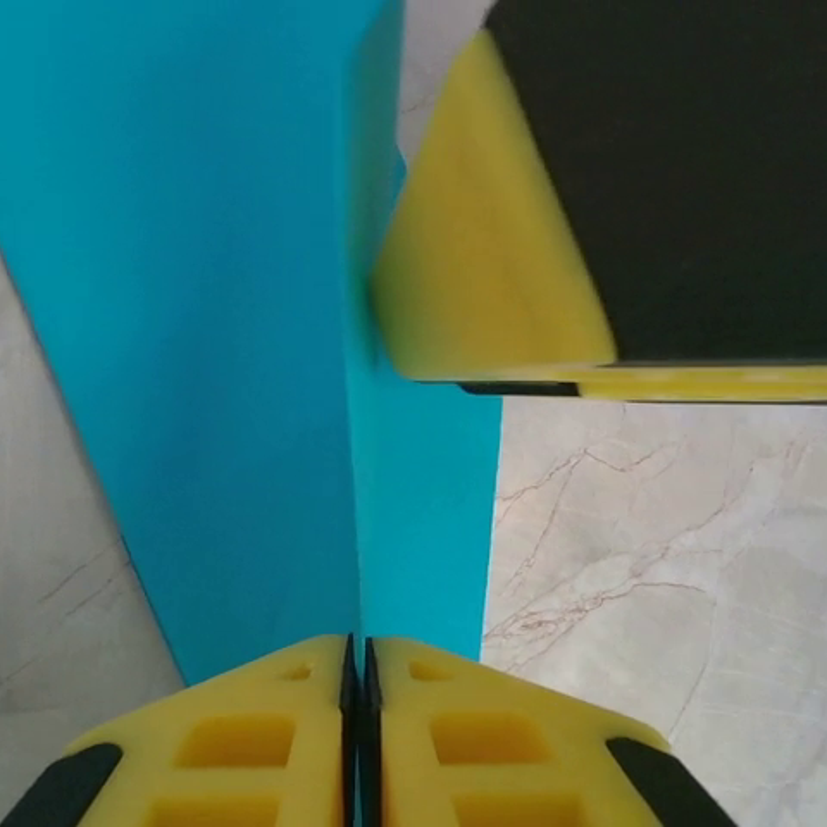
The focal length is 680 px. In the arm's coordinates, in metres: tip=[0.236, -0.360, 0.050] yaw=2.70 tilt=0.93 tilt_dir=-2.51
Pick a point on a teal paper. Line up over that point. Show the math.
Teal paper: pixel (180, 162)
Going straight down, the gripper lands at: (259, 666)
Gap right in the picture ≈ -0.025 m
Gap up in the picture ≈ 0.090 m
Picture right, in the arm's axes = (cos(yaw), sin(yaw)) = (cos(2.70), sin(2.70)) = (-0.904, 0.427)
Picture up, in the arm's axes = (-sin(yaw), cos(yaw)) = (-0.427, -0.904)
Move = gap right * picture right + gap up * picture up = -0.025 * (-0.904, 0.427) + 0.090 * (-0.427, -0.904) = (-0.016, -0.092) m
Target = tip + move = (0.236, -0.360) + (-0.016, -0.092) = (0.220, -0.452) m
Length of the move = sqrt((-0.016)^2 + (-0.092)^2) = 0.093 m
Lined up already (within 0.02 m)? 0.093 >= 0.02, so no
